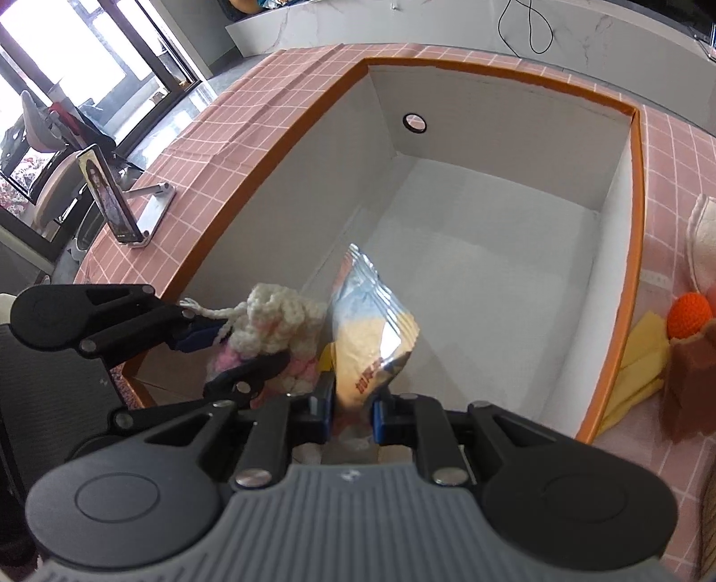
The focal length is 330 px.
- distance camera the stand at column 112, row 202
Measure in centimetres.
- 35.9 cm
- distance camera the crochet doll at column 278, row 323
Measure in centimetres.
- 17.2 cm
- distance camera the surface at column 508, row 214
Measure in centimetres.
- 25.3 cm
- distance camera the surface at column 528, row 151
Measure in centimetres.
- 22.3 cm
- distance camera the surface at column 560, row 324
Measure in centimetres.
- 20.6 cm
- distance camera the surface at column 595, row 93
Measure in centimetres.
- 14.1 cm
